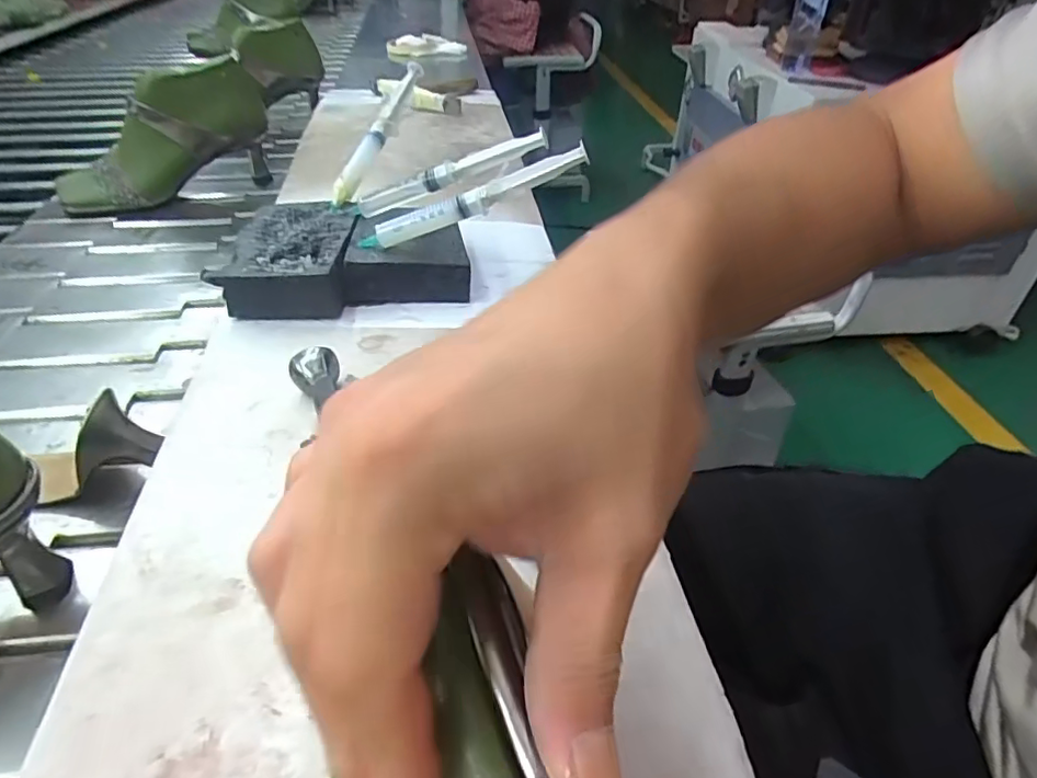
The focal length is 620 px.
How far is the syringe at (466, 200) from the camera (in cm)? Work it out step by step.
Endpoints: (361, 248), (588, 154)
Actual size: about 16.6 cm
Apparent size = sqrt((588 - 361)^2 + (248 - 154)^2) = 246 px
Depth = focal length * actual size / apparent size = 620 * 16.6 / 246 = 41.8 cm
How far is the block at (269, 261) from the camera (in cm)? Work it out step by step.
Endpoints: (201, 274), (343, 274)
Actual size: about 10.6 cm
Apparent size = 343 - 201 = 142 px
Depth = focal length * actual size / apparent size = 620 * 10.6 / 142 = 46.3 cm
